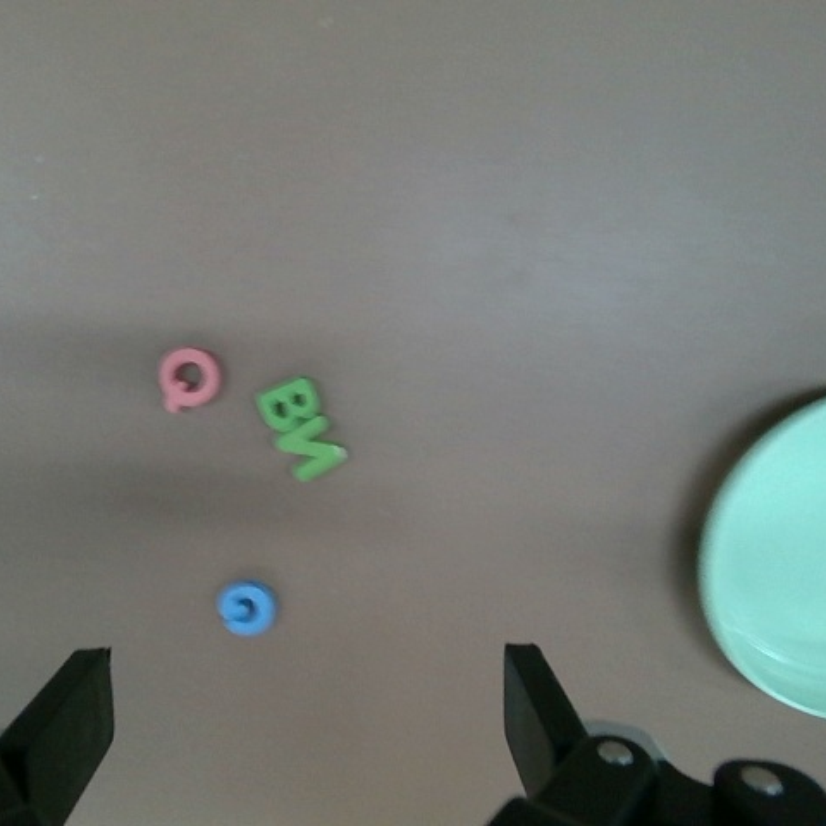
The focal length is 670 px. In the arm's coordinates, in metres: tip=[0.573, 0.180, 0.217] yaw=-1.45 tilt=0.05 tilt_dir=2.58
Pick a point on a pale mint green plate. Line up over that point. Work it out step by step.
Pale mint green plate: pixel (801, 534)
Spot straight below the gripper: (339, 462)
Gap right in the picture: about 0.269 m
Gap up in the picture: about -0.047 m
Picture right, in the arm's axes = (cos(yaw), sin(yaw)) = (cos(-1.45), sin(-1.45)) = (0.121, -0.993)
Picture up, in the arm's axes = (-sin(yaw), cos(yaw)) = (0.993, 0.121)
Move = gap right * picture right + gap up * picture up = 0.269 * (0.121, -0.993) + (-0.047) * (0.993, 0.121) = (-0.014, -0.273) m
Goal = tip + move = (0.573, 0.180) + (-0.014, -0.273) = (0.559, -0.093) m
Length of the move = sqrt((-0.014)^2 + (-0.273)^2) = 0.273 m
Lined up already (within 0.02 m)? 0.273 >= 0.02, so no
